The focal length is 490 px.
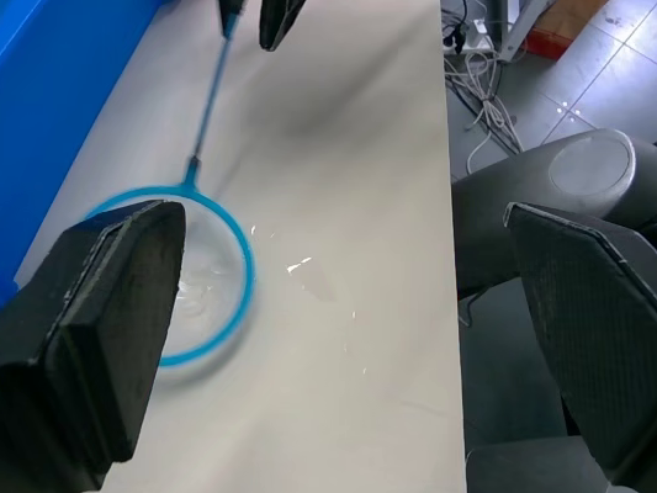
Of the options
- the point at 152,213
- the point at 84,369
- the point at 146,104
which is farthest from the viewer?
the point at 146,104

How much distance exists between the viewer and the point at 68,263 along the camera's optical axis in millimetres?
63

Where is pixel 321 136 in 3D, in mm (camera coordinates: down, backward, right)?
(-60, -258, -5)

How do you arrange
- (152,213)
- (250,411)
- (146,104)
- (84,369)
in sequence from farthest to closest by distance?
(146,104) → (250,411) → (152,213) → (84,369)

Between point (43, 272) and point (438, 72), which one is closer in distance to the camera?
point (43, 272)

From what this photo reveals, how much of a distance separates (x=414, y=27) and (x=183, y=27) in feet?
0.48

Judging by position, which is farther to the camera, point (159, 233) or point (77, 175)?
point (77, 175)

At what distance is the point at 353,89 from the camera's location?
281 millimetres

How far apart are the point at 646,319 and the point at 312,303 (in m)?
0.15

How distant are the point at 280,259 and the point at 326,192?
44mm

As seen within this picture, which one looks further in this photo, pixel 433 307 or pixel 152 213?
pixel 433 307

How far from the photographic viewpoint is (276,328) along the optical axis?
20.0 cm

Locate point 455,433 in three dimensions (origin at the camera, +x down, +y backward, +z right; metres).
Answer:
(0.076, -0.197, 0.052)

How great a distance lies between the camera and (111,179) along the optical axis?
22.5 cm

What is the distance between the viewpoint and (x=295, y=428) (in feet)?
0.60

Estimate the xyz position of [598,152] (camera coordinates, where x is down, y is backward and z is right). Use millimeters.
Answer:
(-71, -360, 202)

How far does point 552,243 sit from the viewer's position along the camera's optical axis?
0.08 metres

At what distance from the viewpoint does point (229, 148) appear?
0.24m

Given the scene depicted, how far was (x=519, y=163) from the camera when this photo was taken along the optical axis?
40.5 centimetres

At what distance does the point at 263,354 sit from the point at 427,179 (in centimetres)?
12.7

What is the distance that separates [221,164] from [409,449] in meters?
0.15

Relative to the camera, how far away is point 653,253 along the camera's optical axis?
0.07 m
